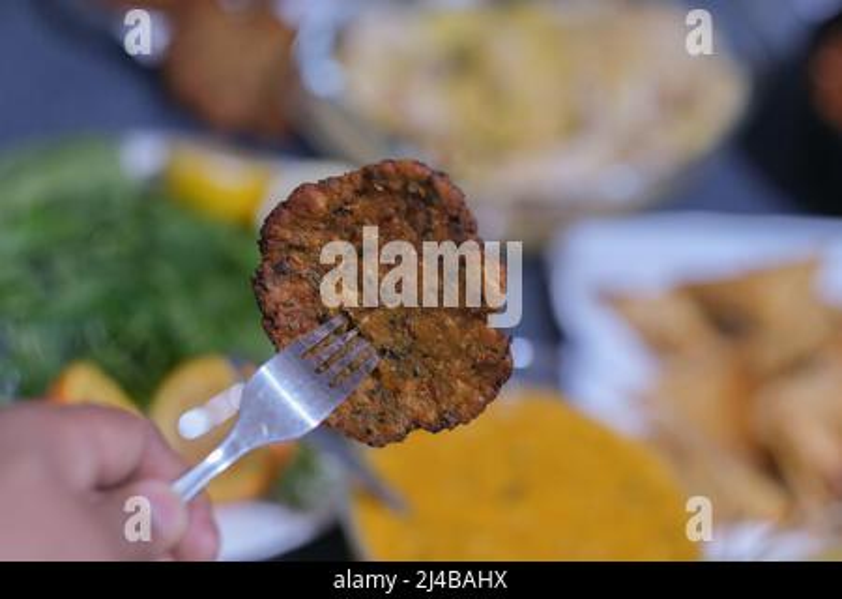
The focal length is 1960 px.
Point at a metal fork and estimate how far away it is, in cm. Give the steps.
Position in the image: (289, 397)
Opposite edges: (178, 493), (358, 336)
Span in the image = √((358 − 178)² + (493 − 336)²) = 239 px
Physical span ≈ 6.9 cm
Depth = focal length × physical span ÷ span in the image = 1960 × 6.9 ÷ 239 = 56.6 cm
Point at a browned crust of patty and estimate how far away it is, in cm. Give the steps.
Position in the image: (403, 337)
Opposite edges: (324, 180), (451, 427)
Span in the image = √((451 − 324)² + (427 − 180)²) = 278 px
Physical span ≈ 7.8 cm
Depth = focal length × physical span ÷ span in the image = 1960 × 7.8 ÷ 278 = 55.0 cm
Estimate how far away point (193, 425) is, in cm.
61.8
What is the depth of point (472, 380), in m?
0.560
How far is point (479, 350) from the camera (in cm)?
55.2
